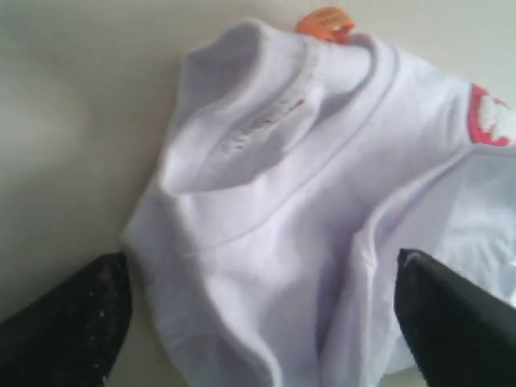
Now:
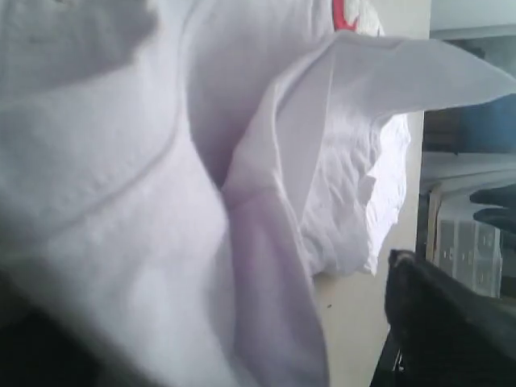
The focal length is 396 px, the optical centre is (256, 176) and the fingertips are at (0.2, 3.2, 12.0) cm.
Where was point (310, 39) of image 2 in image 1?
[445, 147]
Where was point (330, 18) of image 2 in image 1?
[464, 130]
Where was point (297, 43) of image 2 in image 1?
[431, 154]
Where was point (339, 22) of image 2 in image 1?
[474, 130]
